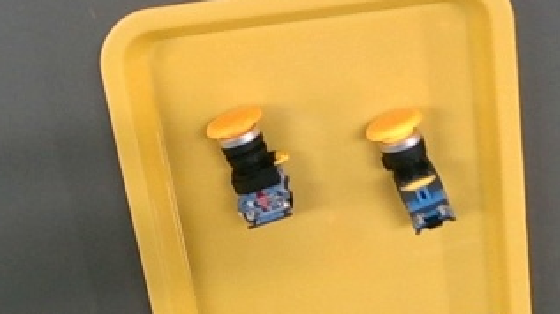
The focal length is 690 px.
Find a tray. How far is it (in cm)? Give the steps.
Pixel: (313, 30)
Edge pixels: (136, 238), (525, 188)
Span in pixels = √((525 - 136)² + (238 - 188)²) = 392 px
Physical span ≈ 26.8 cm
Distance = focal length · physical span / span in pixels = 690 · 26.8 / 392 = 47.2 cm
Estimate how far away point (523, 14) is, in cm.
46.4
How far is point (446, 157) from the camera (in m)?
0.49
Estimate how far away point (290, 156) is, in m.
0.49
